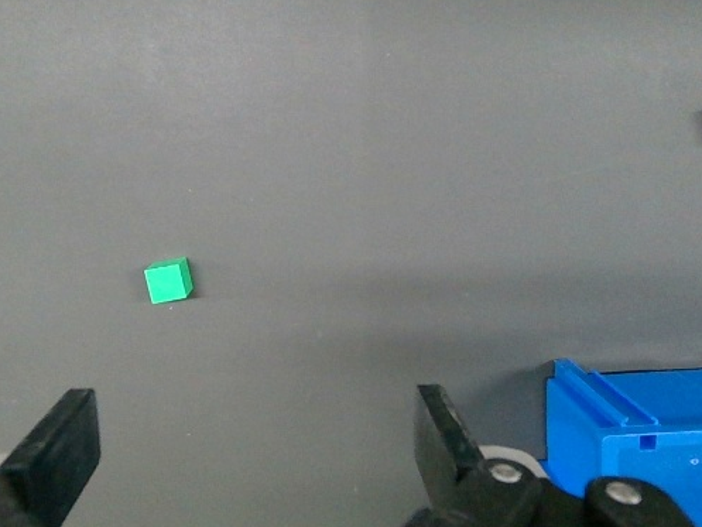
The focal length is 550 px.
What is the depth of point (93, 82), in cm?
54.7
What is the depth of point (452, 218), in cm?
55.8
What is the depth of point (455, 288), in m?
0.568
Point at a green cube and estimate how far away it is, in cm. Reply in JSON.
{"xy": [167, 277], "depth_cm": 53.6}
